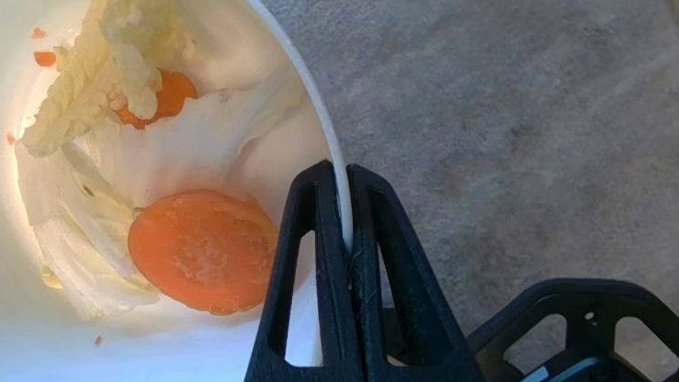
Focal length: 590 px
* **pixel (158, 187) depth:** 15 cm
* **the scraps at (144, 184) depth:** 15 cm
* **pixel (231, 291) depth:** 16 cm
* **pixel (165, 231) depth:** 16 cm
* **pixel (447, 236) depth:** 80 cm
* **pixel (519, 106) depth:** 75 cm
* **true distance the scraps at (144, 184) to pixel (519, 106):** 67 cm
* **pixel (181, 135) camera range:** 15 cm
